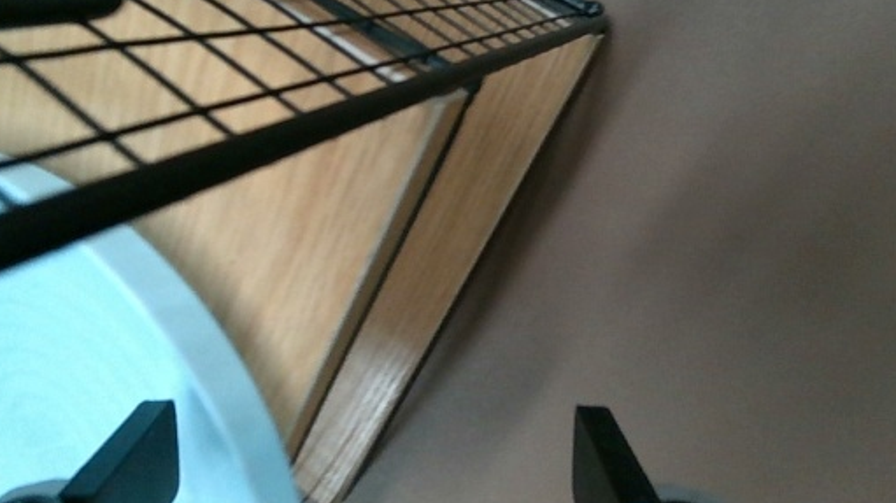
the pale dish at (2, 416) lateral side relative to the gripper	Left
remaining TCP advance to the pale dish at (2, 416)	1.4 in
